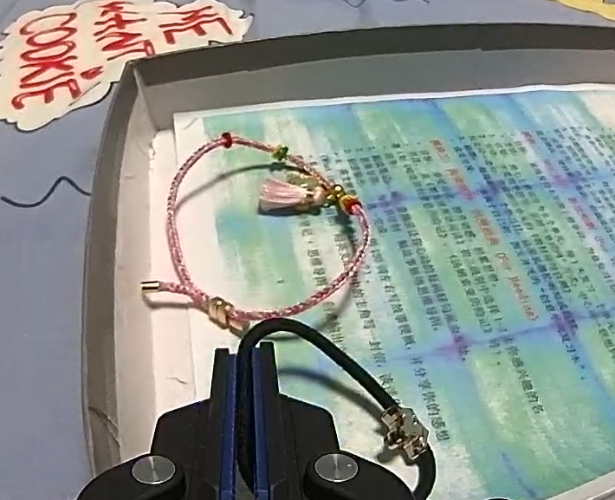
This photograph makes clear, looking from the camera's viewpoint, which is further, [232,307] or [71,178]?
[71,178]

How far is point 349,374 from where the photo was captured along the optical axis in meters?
0.14

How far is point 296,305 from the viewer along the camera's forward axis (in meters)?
0.16

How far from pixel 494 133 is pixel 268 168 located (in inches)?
3.97

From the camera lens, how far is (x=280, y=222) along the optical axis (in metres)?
0.18

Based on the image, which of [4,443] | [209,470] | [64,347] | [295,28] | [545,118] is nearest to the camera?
[209,470]

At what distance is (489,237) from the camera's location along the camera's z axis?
18.0cm

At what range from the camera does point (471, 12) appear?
0.31 meters

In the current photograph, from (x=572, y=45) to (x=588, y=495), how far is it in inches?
8.51

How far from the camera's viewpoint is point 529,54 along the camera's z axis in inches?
9.16

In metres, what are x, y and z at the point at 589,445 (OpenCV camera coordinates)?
(0.080, 0.054, 0.128)

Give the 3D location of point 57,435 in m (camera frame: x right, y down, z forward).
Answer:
(-0.065, 0.050, 0.125)

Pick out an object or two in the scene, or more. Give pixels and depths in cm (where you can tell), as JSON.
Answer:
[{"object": "shallow grey tray", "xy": [106, 215], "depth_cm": 14.6}, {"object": "pink braided bracelet", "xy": [194, 215]}, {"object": "thin black cord bracelet", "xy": [337, 353]}]

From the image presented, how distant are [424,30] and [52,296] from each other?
18.3cm

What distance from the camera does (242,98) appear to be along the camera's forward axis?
216 millimetres

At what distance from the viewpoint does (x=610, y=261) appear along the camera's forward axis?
0.17 m

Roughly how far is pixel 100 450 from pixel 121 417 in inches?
0.69
